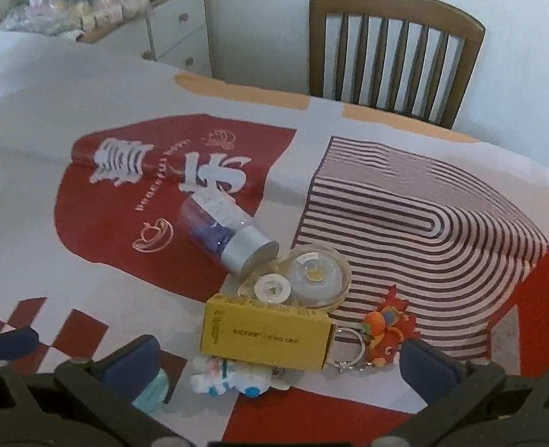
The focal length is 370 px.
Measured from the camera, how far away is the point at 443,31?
0.803 m

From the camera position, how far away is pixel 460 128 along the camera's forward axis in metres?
1.007

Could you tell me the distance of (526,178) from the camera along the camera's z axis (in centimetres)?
34.1

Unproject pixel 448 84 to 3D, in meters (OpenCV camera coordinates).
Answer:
(0.478, -0.395, 0.911)

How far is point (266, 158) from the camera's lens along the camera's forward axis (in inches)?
13.06

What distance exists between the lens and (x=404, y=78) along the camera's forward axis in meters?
0.957

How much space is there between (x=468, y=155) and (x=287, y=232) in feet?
0.747

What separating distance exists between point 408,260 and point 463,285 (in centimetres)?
4.7

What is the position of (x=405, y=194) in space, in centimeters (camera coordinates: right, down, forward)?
(11.1, -2.5, 30.1)

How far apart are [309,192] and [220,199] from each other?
78mm

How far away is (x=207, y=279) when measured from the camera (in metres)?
0.262

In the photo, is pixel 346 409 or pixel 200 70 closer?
pixel 346 409

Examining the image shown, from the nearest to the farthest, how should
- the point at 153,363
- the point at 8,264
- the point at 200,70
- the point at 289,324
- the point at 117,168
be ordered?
the point at 153,363 < the point at 289,324 < the point at 8,264 < the point at 117,168 < the point at 200,70

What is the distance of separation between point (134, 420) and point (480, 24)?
1019mm

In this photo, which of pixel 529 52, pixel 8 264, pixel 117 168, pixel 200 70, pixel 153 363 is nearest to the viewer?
pixel 153 363

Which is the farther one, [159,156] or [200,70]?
[200,70]

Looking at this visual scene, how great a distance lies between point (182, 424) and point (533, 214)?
0.356 metres

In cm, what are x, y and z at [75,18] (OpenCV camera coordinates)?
(-38.7, -40.9, 57.5)

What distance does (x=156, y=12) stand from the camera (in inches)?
29.08

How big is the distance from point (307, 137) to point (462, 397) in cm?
33.3

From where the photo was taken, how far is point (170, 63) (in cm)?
87.2

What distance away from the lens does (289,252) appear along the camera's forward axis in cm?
27.0

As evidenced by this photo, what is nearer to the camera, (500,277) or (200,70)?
(500,277)
